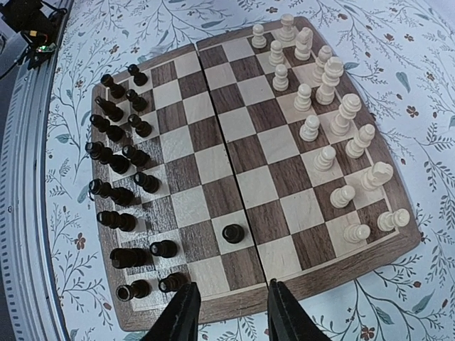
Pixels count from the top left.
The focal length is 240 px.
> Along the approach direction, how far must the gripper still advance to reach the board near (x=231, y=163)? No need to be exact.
about 5 inches
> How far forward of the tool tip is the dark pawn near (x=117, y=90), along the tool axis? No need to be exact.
about 8 inches
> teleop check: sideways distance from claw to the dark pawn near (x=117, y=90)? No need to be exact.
5 inches to the left
